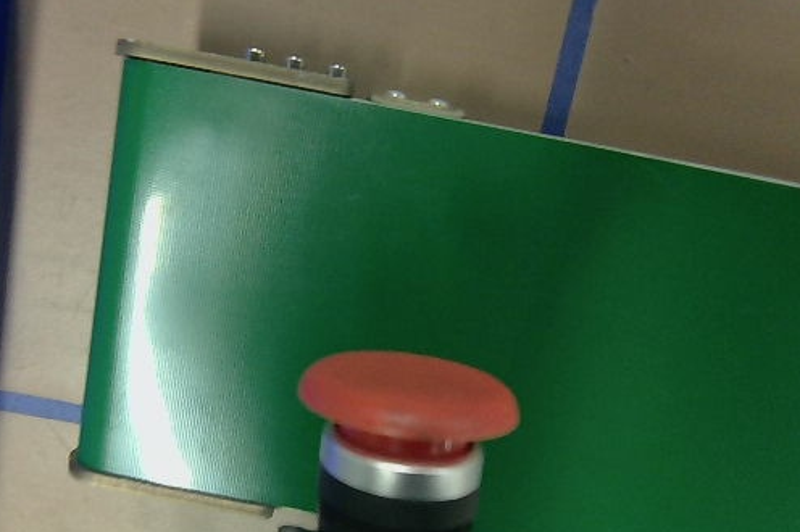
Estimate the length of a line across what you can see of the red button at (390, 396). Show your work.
Physical span ≈ 4.3 cm
Edges: (301, 383), (518, 415)
Apparent span = √((518 - 301)² + (415 - 383)²) = 219 px
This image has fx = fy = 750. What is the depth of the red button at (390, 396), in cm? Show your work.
Distance = focal length · physical span / apparent span = 750 · 4.3 / 219 = 14.7 cm
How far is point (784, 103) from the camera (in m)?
0.312
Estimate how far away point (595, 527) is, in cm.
28.1
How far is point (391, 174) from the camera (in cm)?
25.7
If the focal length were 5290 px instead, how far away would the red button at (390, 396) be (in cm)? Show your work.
Distance = focal length · physical span / apparent span = 5290 · 4.3 / 219 = 103.9 cm
